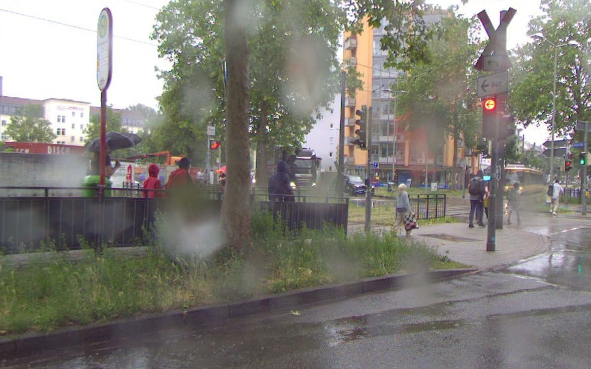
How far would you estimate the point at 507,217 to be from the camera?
718 inches

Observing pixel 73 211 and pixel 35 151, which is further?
pixel 35 151

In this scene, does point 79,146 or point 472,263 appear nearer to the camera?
point 79,146

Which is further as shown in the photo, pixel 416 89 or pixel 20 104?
pixel 20 104

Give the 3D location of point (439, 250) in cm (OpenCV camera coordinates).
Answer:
(292, 128, 1010)

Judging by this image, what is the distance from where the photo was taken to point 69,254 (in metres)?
6.94

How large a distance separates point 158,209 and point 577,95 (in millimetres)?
40584

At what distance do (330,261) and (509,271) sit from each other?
2.81 metres

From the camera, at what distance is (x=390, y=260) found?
8049 millimetres

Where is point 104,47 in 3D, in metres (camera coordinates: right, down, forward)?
(-2.74, -1.89, 7.18)

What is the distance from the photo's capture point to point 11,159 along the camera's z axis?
16.8 metres

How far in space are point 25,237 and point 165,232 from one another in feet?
6.57

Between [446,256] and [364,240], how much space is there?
1447 millimetres

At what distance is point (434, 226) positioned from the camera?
14.8 meters

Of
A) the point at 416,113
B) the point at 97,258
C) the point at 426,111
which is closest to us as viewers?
the point at 97,258

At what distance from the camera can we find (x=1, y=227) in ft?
21.6

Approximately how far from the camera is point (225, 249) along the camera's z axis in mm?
6835

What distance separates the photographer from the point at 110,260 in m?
6.82

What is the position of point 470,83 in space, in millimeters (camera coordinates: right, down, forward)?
(3788, -2104, 10752)

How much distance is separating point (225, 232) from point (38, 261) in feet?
7.59

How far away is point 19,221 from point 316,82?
25534mm

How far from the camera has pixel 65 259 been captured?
22.2 feet

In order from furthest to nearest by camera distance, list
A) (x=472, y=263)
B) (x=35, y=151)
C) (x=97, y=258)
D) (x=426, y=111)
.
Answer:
(x=426, y=111) → (x=35, y=151) → (x=472, y=263) → (x=97, y=258)
